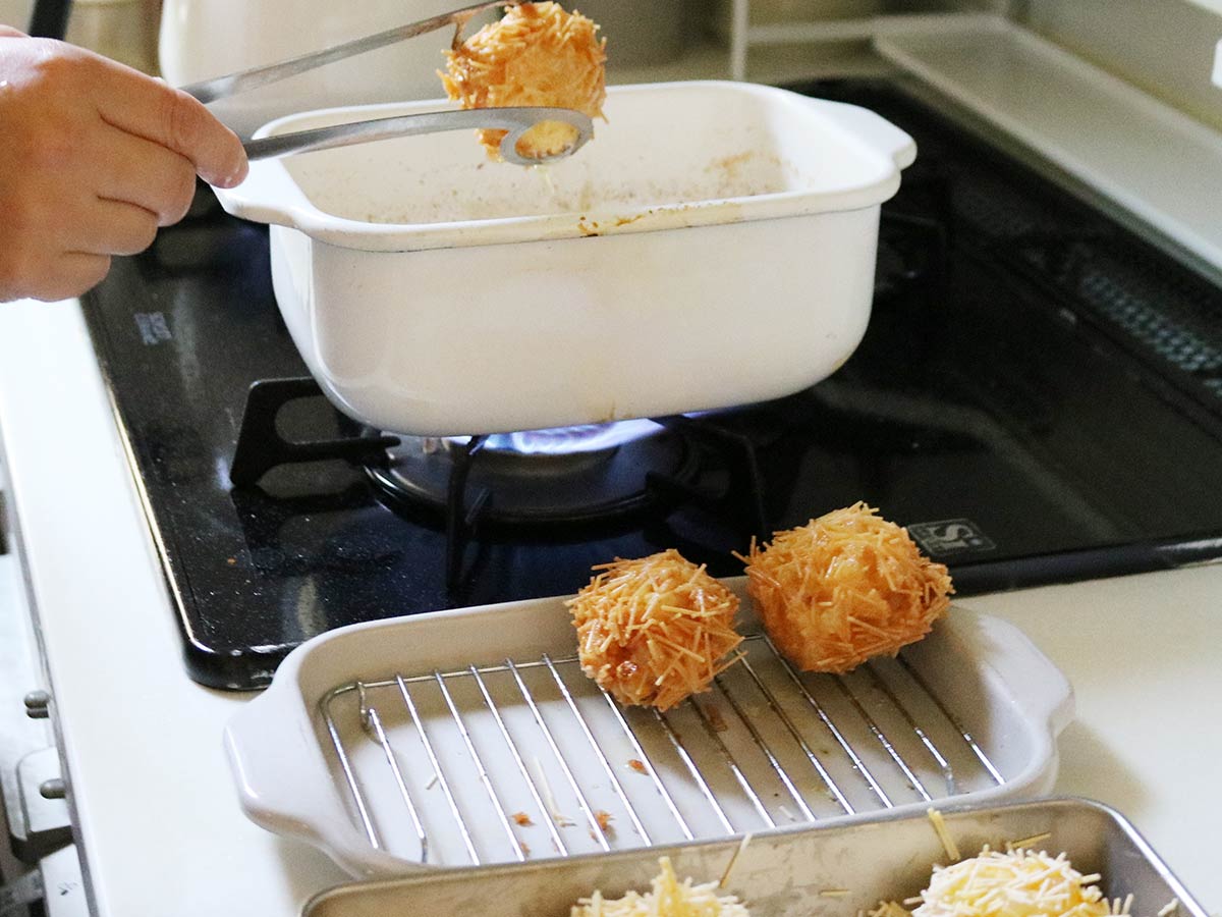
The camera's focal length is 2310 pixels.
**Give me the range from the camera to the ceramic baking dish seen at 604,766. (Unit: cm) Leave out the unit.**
67.6

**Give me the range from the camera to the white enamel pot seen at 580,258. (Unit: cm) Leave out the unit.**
72.9

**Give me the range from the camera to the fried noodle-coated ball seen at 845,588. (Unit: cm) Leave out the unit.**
69.2

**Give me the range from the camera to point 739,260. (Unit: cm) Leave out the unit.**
74.6

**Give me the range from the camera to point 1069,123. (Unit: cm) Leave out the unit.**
104.8

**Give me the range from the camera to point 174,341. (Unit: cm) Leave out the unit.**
94.6

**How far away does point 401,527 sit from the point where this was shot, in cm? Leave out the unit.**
80.1

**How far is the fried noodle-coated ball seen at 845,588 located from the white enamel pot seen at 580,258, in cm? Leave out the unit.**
13.5

